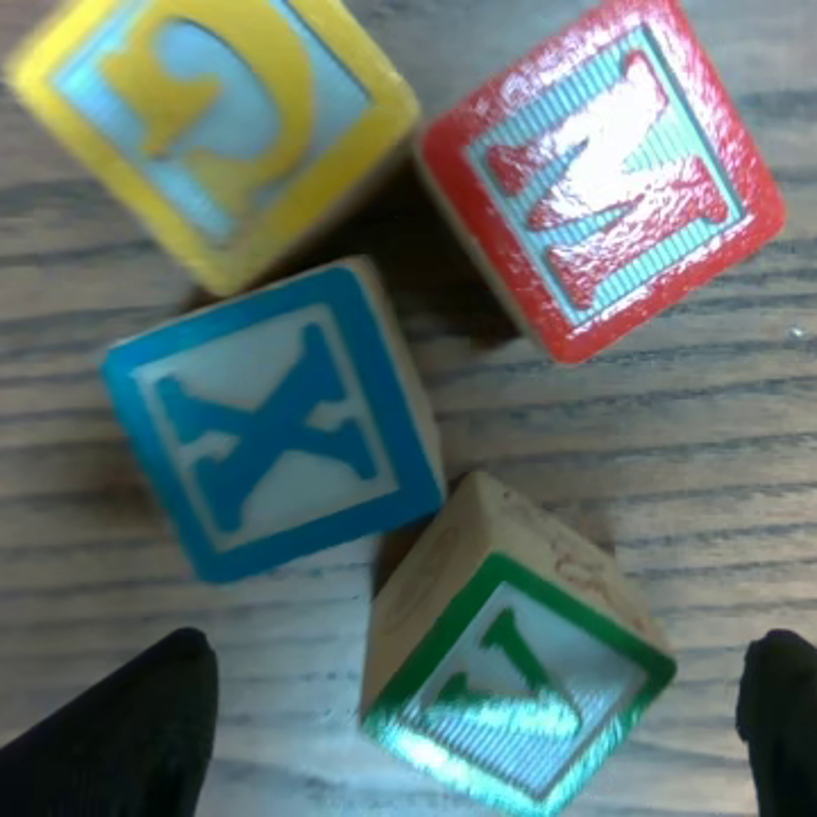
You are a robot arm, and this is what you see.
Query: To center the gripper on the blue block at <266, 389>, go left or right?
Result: left
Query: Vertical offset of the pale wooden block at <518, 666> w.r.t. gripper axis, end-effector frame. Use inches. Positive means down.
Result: -0.2
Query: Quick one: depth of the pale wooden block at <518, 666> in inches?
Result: 3.5
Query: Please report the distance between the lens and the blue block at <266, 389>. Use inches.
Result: 3.1
